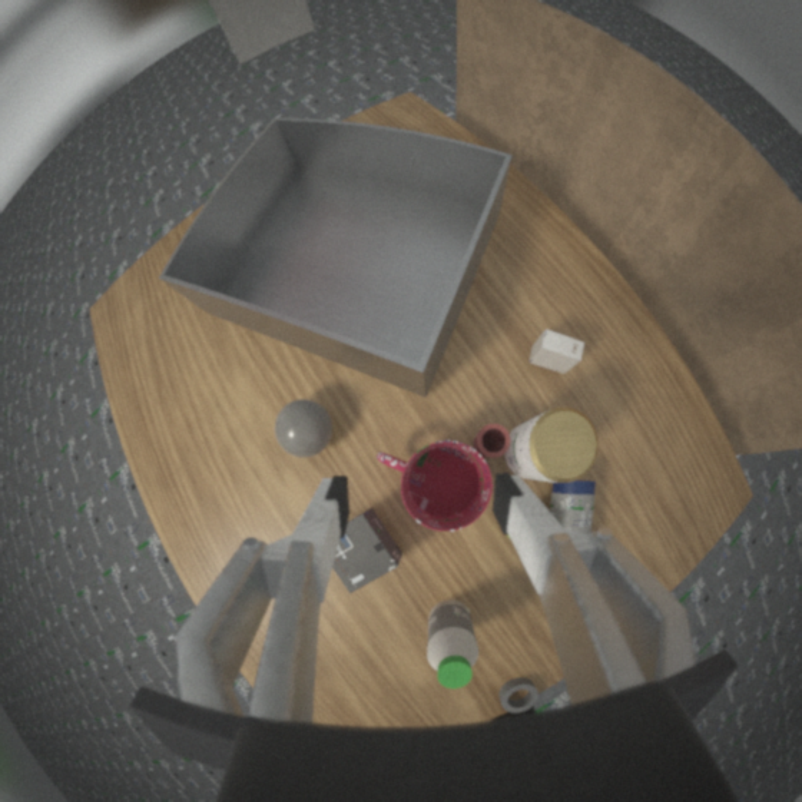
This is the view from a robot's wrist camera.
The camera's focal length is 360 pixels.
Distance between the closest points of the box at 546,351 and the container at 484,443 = 9.7 cm
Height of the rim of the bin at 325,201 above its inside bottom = 11.3 cm
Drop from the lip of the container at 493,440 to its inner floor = 5.4 cm
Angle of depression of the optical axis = 79°
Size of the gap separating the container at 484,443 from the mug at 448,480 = 0.6 cm
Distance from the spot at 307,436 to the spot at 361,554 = 13.5 cm
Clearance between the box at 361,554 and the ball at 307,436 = 8.2 cm
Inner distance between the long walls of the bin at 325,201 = 28.0 cm
